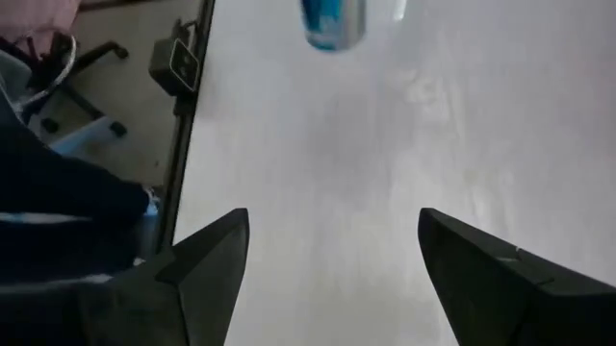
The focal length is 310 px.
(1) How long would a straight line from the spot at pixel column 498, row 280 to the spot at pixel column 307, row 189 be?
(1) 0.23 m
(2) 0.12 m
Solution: (1) 0.23 m
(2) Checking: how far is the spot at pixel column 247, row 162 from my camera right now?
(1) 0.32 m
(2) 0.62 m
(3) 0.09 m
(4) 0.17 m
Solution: (1) 0.32 m
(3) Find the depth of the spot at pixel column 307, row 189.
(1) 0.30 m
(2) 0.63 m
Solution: (1) 0.30 m
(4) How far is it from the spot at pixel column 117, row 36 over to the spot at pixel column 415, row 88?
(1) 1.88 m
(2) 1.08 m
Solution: (1) 1.88 m
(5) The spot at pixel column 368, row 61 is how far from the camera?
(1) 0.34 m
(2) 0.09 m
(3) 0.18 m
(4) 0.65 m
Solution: (1) 0.34 m
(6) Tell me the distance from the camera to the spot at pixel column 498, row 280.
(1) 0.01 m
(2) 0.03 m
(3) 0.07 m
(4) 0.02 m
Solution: (3) 0.07 m
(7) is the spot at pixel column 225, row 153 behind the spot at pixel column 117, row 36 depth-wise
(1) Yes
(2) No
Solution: (2) No
